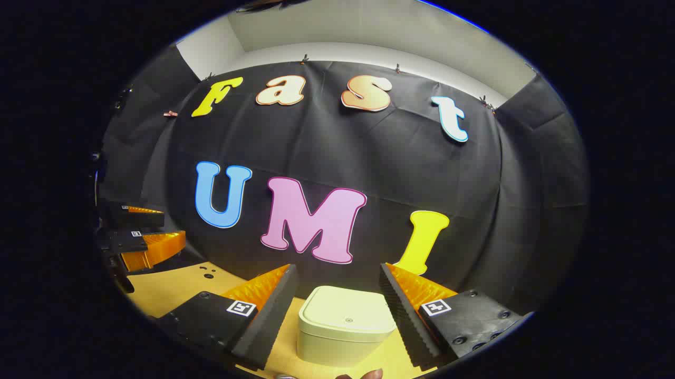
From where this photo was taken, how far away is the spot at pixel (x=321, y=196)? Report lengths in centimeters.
About 55.9 centimeters.
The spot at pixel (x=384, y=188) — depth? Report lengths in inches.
About 21.4 inches.
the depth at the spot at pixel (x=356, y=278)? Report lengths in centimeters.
About 57.7 centimeters.
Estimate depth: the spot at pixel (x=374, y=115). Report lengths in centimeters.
About 54.9 centimeters.
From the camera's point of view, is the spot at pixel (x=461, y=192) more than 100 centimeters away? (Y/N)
N.
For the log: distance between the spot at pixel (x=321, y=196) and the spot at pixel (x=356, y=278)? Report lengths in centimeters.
About 37.9 centimeters.
